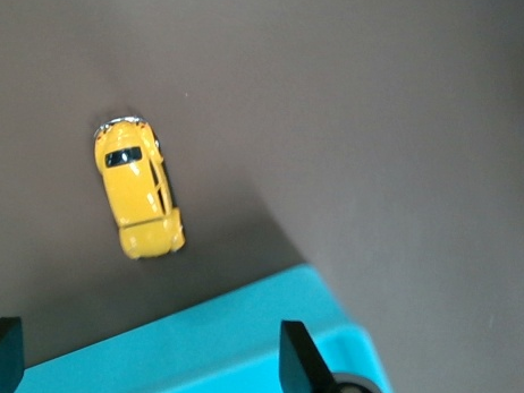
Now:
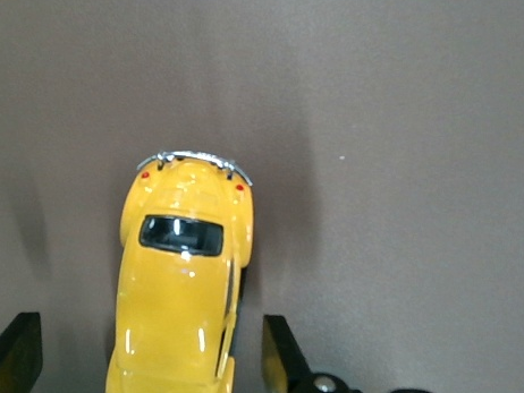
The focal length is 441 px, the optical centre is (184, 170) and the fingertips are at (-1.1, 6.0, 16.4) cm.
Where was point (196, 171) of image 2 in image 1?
[121, 127]
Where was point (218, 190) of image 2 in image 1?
[133, 132]
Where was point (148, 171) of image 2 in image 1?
[99, 136]
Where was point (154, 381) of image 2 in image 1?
[140, 229]
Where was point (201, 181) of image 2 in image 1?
[124, 131]
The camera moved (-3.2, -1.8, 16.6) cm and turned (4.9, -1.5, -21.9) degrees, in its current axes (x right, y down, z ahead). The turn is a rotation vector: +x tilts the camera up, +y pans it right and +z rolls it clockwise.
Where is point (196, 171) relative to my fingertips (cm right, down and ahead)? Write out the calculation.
Same point in image 1: (121, 127)
Lens distortion: small
Corrected for the turn = (121, 127) rotated by (-4.9, 1.5, 21.9) degrees = (146, 146)
Disparity in x = 146 - 196 = -50 px
Pixels from centre = 146 - 184 = -38 px
Depth = (focal length × move right - pixels from centre × move ahead) / disparity = (441 × (-3.2) - (-38) × 16.6) / (-50) = (-1411.2 - (-630.8)) / (-50) = -780.4 / (-50) = 15.6 cm
Right of the camera = (x - centre x) × depth / focal length = (196 - 184) × 15.6 / 441 = 0.4 cm
Down from the camera = (y - centre y) × depth / focal length = (171 - 170) × 15.6 / 441 = 0.0 cm
From the fingertips = (right, down, depth) - fingertips = (0.4, 0.0, 15.6) - (-1.1, 6.0, 16.4) = (1.5, -6.0, -0.8) cm
Between the fingers? no
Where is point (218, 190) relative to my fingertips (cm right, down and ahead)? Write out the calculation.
Same point in image 1: (133, 132)
Lens distortion: small
Corrected for the turn = (133, 132) rotated by (-4.9, 1.5, 21.9) degrees = (155, 155)
Disparity in x = 155 - 218 = -63 px
Pixels from centre = 155 - 184 = -29 px
Depth = (focal length × move right - pixels from centre × move ahead) / disparity = (441 × (-3.2) - (-29) × 16.6) / (-63) = (-1411.2 - (-481.4)) / (-63) = -929.8 / (-63) = 14.8 cm
Right of the camera = (x - centre x) × depth / focal length = (218 - 184) × 14.8 / 441 = 1.1 cm
Down from the camera = (y - centre y) × depth / focal length = (190 - 170) × 14.8 / 441 = 0.7 cm
From the fingertips = (right, down, depth) - fingertips = (1.1, 0.7, 14.8) - (-1.1, 6.0, 16.4) = (2.2, -5.3, -1.6) cm
Between the fingers? no
